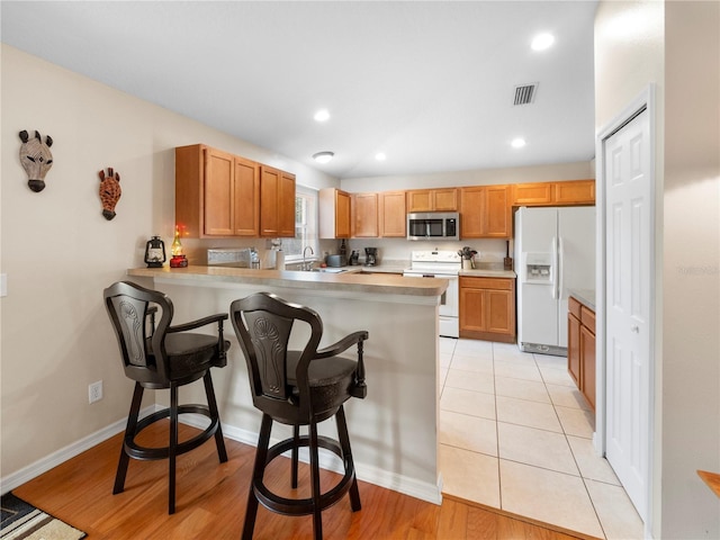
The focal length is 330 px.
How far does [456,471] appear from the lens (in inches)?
77.2

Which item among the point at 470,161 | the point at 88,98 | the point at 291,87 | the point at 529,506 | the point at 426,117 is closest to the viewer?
the point at 529,506

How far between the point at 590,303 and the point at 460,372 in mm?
1451

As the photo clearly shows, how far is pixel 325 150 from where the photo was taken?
13.6 ft

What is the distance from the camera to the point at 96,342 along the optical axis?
2.30 meters

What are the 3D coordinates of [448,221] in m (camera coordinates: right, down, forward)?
(1.30, -0.72, 4.89)

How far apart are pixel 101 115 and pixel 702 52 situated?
326 cm

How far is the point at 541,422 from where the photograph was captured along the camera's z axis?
2500 mm

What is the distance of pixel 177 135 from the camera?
279cm

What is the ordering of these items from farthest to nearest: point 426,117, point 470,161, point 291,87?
point 470,161 > point 426,117 > point 291,87

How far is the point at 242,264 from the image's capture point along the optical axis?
3424 mm

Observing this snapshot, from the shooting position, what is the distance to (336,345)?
4.57 feet

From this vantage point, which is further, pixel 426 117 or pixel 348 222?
pixel 348 222

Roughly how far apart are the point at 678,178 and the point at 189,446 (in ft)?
8.46

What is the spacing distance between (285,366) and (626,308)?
1.74 metres

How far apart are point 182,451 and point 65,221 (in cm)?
160

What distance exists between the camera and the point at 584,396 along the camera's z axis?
8.67 feet

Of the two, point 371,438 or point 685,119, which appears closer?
point 685,119

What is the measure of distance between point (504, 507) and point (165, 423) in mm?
2364

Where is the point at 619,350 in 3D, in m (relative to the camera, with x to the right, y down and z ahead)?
(1.42, 0.44, 1.83)

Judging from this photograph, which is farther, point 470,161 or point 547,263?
point 470,161

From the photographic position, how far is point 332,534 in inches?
60.7

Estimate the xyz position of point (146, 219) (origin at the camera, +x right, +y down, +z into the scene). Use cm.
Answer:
(-165, -39, 259)
